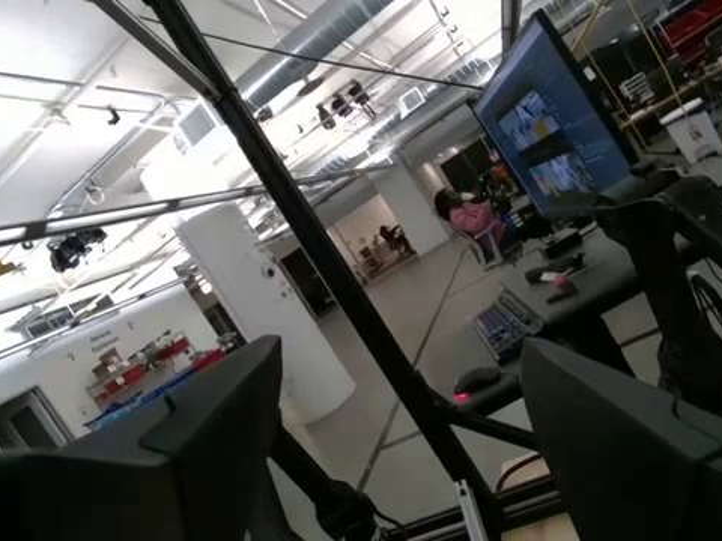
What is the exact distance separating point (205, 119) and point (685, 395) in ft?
12.570

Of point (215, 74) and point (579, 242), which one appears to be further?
point (579, 242)

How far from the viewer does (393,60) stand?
16.986 ft

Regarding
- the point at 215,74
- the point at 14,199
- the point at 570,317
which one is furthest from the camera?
the point at 14,199

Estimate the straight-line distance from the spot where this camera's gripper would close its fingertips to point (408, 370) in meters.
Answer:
0.655

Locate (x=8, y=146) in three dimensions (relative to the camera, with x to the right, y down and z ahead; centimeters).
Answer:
(-226.9, -79.8, 309.0)

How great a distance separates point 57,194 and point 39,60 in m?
1.484

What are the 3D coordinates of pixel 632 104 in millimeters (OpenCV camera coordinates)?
(2751, -1685, 4943)

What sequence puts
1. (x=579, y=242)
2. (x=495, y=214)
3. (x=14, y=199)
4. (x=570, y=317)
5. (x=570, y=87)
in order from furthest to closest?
(x=495, y=214)
(x=14, y=199)
(x=579, y=242)
(x=570, y=317)
(x=570, y=87)

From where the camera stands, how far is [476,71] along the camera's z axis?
5.255 meters

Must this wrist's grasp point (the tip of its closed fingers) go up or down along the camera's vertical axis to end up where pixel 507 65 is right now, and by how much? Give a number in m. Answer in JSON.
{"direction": "up", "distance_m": 0.478}

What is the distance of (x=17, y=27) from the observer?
2409 mm

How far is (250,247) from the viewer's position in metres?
4.482

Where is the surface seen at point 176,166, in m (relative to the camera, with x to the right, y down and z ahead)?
(-1.516, -0.859, 3.992)

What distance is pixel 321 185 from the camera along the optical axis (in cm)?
553.7

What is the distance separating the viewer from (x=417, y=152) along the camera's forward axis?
18.125ft

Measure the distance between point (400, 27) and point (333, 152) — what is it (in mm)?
1484

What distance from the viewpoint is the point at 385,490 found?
2935 millimetres

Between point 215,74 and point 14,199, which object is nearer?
point 215,74

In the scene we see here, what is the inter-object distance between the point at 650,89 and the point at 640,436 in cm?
595.7

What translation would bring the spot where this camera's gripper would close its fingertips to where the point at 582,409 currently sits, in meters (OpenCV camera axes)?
(0.028, 0.004, -0.028)

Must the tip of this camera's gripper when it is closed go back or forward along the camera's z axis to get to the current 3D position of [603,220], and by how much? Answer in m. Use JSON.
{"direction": "forward", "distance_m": 0.466}

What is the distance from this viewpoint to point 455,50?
5.123 metres

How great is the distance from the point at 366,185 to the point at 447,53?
1.640 m

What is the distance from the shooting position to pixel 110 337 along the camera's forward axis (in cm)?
503.8

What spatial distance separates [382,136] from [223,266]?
2309 mm

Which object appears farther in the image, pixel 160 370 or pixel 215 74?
pixel 160 370
